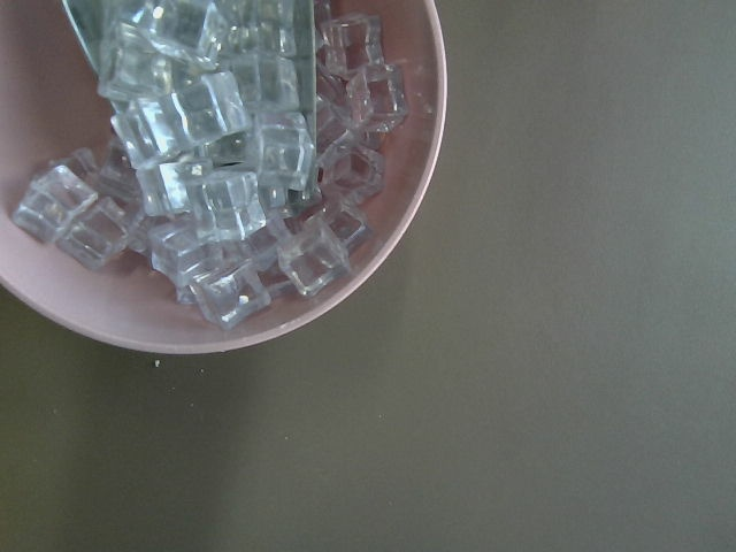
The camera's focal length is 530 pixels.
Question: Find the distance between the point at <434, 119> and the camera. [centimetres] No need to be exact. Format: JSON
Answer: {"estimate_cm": 20}

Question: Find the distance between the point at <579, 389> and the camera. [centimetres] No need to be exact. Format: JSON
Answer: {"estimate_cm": 30}

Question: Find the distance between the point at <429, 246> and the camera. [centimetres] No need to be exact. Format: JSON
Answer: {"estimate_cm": 30}

